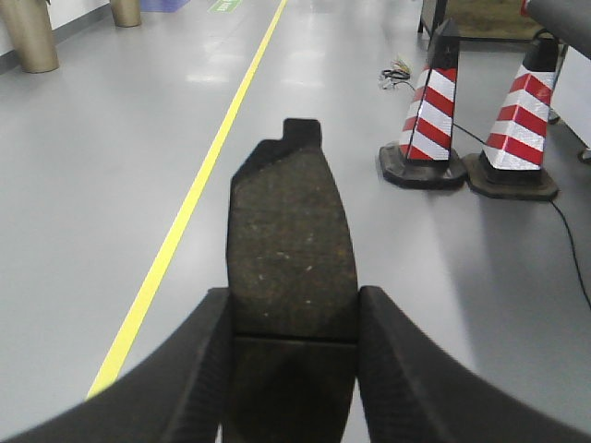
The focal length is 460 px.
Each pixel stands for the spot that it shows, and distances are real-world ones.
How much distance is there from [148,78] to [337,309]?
126.60 inches

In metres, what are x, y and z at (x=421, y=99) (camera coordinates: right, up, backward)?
(0.526, 0.448, -1.892)

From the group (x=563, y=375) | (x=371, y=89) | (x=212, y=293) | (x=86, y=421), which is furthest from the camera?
(x=371, y=89)

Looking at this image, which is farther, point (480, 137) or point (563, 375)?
point (480, 137)

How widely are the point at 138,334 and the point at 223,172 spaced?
92.9 centimetres

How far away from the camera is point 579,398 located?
3.866ft

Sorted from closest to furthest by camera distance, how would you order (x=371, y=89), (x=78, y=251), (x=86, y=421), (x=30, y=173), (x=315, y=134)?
1. (x=86, y=421)
2. (x=315, y=134)
3. (x=78, y=251)
4. (x=30, y=173)
5. (x=371, y=89)

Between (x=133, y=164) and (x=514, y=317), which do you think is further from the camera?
(x=133, y=164)

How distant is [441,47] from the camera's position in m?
1.79

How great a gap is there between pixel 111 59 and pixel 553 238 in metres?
3.09

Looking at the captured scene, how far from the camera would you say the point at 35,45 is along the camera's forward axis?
3.00m

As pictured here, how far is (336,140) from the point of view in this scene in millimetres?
2360

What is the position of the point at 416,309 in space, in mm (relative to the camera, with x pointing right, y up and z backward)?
(381, -320, -1421)

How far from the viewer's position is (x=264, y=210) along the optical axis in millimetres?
129

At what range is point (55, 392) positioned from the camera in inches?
45.89

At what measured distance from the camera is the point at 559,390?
1.20 m

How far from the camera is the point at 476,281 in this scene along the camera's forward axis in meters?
1.53

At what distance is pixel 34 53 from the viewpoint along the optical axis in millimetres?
3021

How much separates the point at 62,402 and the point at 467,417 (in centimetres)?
131.1

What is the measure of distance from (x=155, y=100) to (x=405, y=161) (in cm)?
158.3

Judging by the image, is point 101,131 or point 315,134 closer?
point 315,134

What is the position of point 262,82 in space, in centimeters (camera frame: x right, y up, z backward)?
(-21.0, 82.9, -302.7)

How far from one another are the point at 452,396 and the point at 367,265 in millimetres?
1541
